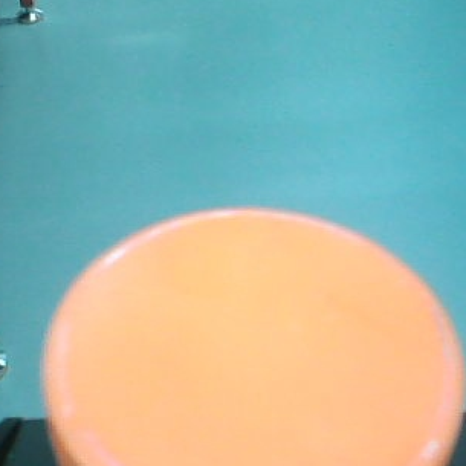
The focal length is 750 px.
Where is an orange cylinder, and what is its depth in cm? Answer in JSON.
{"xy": [254, 361], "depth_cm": 9.9}
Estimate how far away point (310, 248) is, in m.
0.106
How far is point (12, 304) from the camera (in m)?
1.522
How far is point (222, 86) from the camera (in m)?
2.056
